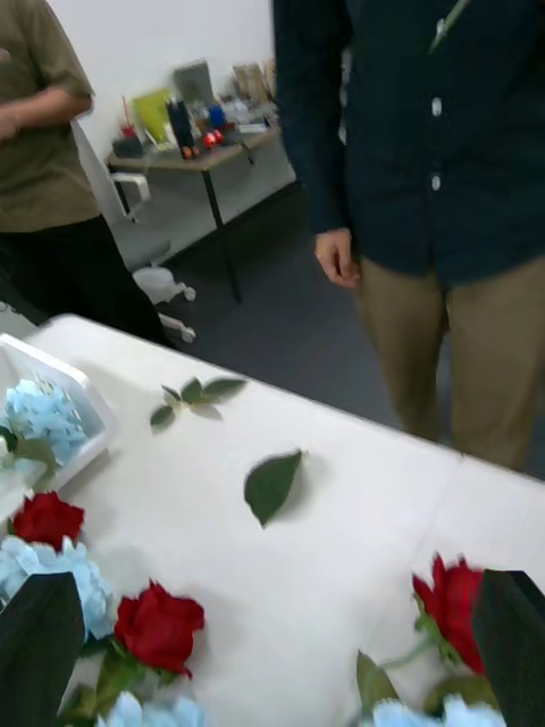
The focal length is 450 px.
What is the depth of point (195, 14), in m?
2.30
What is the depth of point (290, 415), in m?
0.63
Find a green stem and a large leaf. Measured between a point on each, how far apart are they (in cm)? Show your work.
Green stem: at (451, 21), depth ≈ 44.3 cm
Large leaf: at (374, 685), depth ≈ 37.0 cm
Gap in the image plane ≈ 62.1 cm
Depth gap = 44.3 - 37.0 = 7.3 cm
Total distance = √(gap in the image plane² + depth gap²) = √(62.1² + 7.3²) = 62.5 cm
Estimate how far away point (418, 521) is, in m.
0.48
